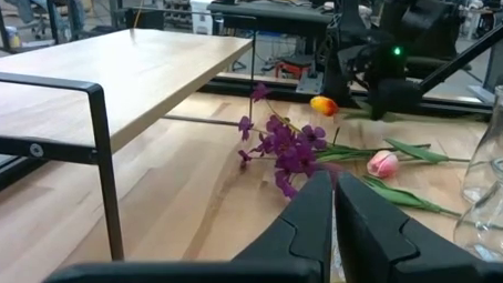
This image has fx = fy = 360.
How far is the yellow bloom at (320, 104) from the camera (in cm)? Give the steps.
True size ≈ 5.6 cm
Edge pixels: (310, 99), (336, 112)
Apparent size = sqrt((336 - 310)^2 + (112 - 99)^2) = 29 px
Depth = focal length * true size / apparent size = 360 * 5.6 / 29 = 69.5 cm
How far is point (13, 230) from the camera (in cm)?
34.0
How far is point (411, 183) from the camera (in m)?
0.479
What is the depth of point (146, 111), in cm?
25.6
